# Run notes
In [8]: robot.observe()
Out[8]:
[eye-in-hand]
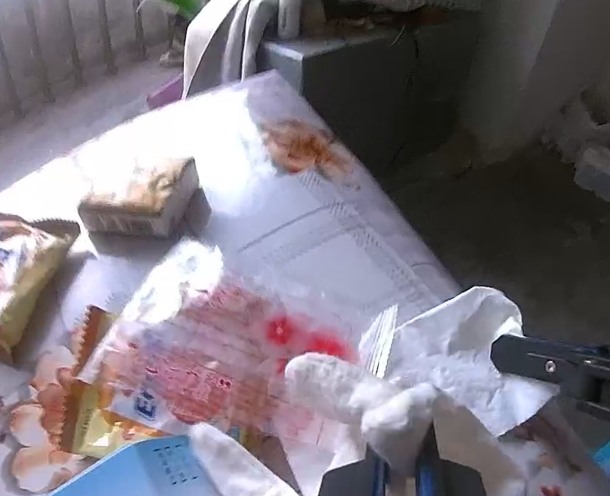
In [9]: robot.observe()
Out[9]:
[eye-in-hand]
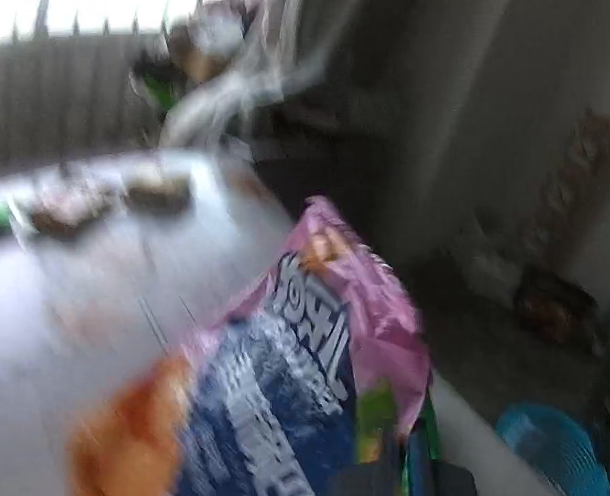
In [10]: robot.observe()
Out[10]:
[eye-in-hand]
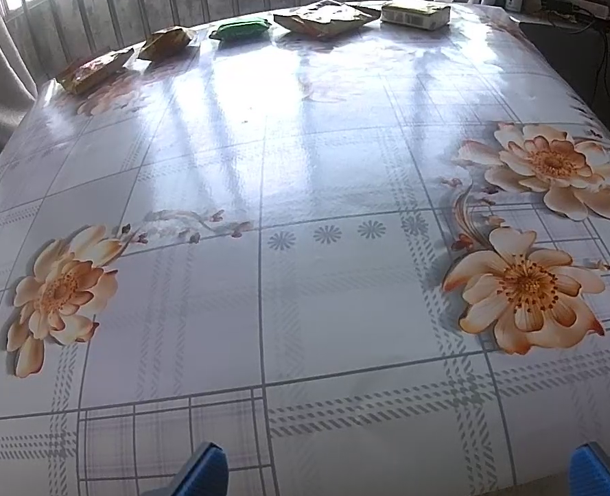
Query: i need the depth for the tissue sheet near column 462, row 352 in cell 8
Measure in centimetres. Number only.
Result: 17.7
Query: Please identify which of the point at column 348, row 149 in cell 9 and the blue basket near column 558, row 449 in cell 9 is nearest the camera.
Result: blue basket near column 558, row 449 in cell 9
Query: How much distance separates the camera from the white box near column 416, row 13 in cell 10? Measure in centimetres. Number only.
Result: 47.4
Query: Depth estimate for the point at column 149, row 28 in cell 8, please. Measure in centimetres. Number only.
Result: 170.9
